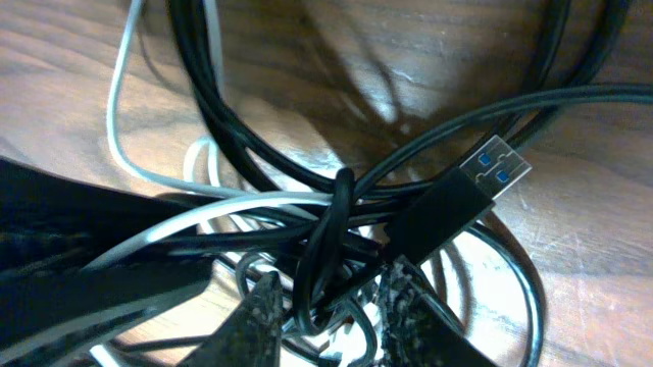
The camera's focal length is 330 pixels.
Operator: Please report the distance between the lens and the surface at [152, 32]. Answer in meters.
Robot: 0.136 m
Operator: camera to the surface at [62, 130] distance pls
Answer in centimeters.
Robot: 18.6 cm
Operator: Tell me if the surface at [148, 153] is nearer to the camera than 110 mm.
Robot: no
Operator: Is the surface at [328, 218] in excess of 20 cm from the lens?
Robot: no
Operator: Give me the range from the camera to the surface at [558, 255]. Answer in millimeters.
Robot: 103 mm
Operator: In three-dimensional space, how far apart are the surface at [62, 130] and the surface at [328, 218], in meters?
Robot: 0.184 m
